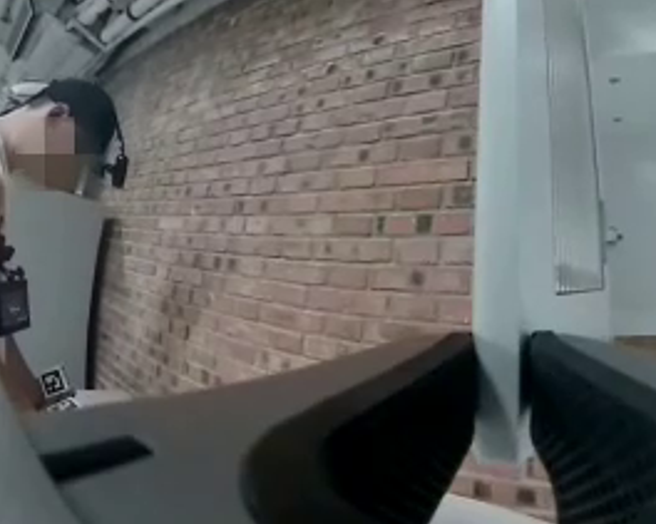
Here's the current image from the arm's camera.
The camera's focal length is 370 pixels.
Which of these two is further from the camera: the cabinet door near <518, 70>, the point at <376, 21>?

the point at <376, 21>

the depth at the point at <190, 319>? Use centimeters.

135.8 centimeters

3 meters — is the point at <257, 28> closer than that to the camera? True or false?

true

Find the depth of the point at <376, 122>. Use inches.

36.2 inches

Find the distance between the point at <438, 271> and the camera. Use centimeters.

76.5 centimeters

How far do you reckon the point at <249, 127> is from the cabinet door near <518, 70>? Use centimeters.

129.1 centimeters

